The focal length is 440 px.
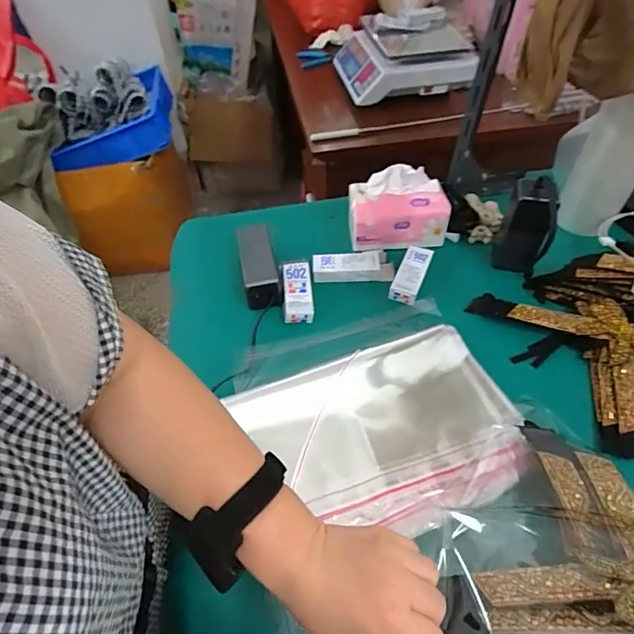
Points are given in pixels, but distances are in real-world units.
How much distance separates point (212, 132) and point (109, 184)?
20.74 inches

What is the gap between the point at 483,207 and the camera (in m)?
0.749

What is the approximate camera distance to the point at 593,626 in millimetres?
326

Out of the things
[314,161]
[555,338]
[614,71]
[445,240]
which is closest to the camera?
[614,71]

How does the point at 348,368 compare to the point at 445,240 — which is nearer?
the point at 348,368

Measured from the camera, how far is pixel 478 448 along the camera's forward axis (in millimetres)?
487

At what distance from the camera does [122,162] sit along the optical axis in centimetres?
146.9

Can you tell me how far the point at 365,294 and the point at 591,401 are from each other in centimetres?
31.7

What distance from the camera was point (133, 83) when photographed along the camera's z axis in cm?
153.0

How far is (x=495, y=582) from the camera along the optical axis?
36.5 cm

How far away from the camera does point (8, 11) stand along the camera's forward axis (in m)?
1.402

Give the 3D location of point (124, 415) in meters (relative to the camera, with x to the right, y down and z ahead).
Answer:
(-0.132, 0.067, 0.302)

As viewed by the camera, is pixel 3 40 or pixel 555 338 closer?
pixel 555 338

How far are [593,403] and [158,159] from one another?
4.756 ft

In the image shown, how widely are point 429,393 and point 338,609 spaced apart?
0.303m

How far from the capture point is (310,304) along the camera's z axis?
0.618 meters

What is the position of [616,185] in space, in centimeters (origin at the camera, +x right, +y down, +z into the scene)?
(44.6, -19.6, 65.7)

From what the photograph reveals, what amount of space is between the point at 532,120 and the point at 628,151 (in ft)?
1.560

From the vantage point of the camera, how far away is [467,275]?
0.693 meters

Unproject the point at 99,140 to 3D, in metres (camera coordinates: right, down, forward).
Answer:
(-0.726, -0.589, 1.471)

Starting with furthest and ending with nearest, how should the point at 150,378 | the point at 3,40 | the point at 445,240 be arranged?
the point at 3,40 → the point at 445,240 → the point at 150,378

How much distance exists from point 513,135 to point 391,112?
0.286 metres

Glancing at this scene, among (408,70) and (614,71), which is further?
(408,70)
